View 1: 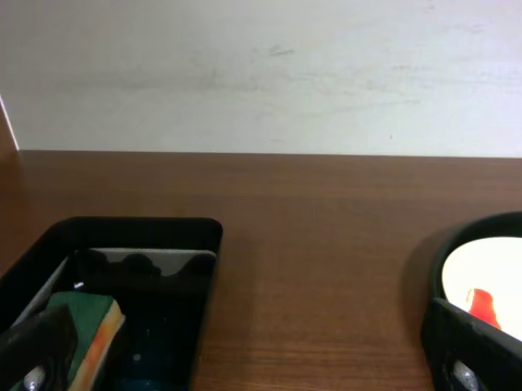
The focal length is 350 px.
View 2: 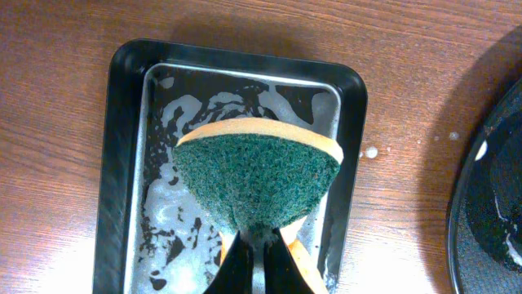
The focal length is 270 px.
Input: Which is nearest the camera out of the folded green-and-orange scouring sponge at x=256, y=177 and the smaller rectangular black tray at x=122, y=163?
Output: The folded green-and-orange scouring sponge
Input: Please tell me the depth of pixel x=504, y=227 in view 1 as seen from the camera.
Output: Approximately 0.402 m
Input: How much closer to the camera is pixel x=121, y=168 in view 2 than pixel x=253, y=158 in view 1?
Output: 0.389 m
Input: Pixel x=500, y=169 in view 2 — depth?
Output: Approximately 0.230 m
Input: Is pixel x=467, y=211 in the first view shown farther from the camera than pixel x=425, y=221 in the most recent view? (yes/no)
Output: Yes
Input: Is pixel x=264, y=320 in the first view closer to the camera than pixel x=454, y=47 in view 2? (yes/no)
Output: No
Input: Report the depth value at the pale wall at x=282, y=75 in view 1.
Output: Approximately 0.559 m
